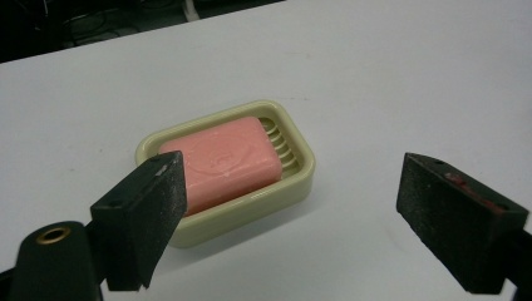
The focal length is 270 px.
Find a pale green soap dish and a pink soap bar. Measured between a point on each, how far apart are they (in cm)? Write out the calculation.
Pale green soap dish: pixel (206, 225), depth ≈ 17.7 cm
Pink soap bar: pixel (231, 159), depth ≈ 18.2 cm
Offset across the image ≈ 4.5 cm
Depth offset = 18.2 - 17.7 = 0.5 cm
Distance = √(offset across the image² + depth offset²) = √(4.5² + 0.5²) = 4.5 cm
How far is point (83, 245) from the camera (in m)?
0.058
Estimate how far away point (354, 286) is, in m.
0.180
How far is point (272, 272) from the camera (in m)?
0.185
